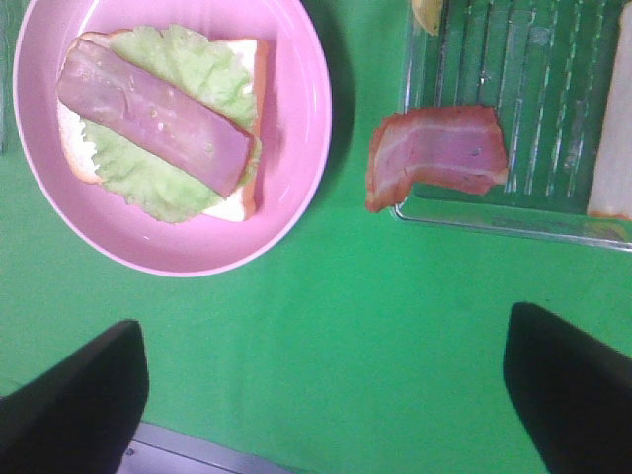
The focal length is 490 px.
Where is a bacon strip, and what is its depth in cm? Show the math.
Position in the image: (448, 147)
Opposite edges: (424, 107), (437, 185)
Size in the image = sqrt((437 - 424)**2 + (185 - 107)**2) = 79 px
Physical size ~ 4.6 cm
Depth = focal length * physical size / size in the image = 490 * 4.6 / 79 = 28.5 cm
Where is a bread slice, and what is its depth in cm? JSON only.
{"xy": [238, 206], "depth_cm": 29.8}
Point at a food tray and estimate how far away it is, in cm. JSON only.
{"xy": [534, 59], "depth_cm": 27.0}
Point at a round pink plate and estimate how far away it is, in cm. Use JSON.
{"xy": [204, 246], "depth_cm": 32.3}
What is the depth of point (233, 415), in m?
0.359
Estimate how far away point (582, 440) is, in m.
0.090
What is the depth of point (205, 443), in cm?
36.8
